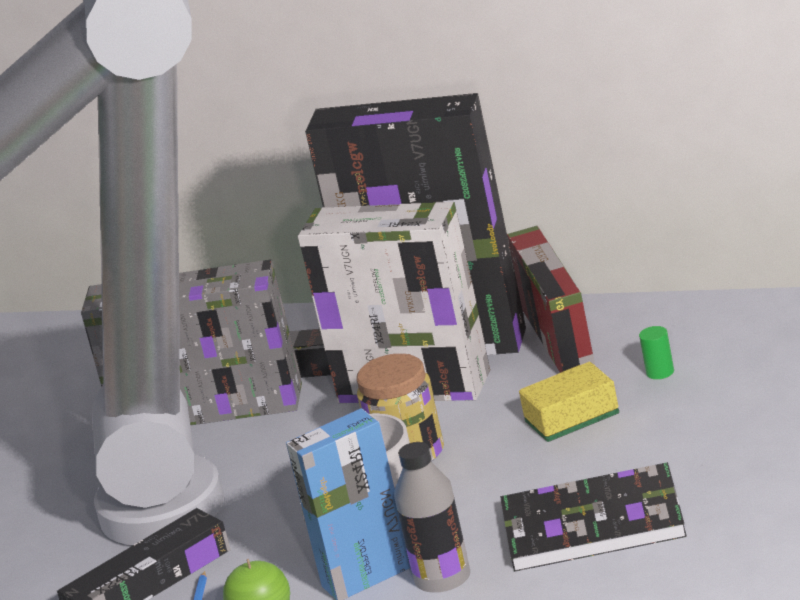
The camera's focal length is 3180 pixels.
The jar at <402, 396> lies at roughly 325 centimeters from the camera.
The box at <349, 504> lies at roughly 307 centimeters from the camera.
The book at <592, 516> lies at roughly 312 centimeters from the camera.
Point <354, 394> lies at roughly 343 centimeters from the camera.
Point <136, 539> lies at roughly 326 centimeters from the camera.
